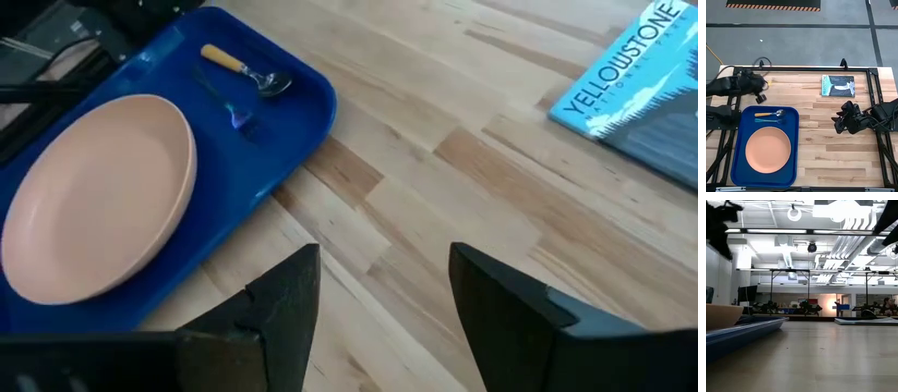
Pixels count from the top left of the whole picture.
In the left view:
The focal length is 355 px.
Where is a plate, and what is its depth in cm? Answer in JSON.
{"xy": [98, 196], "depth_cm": 42.9}
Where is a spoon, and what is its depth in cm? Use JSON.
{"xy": [246, 68], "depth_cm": 44.8}
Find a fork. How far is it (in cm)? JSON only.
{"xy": [231, 107], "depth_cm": 43.2}
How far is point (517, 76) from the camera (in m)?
0.34
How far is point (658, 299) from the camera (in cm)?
24.0
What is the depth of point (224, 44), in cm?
49.1
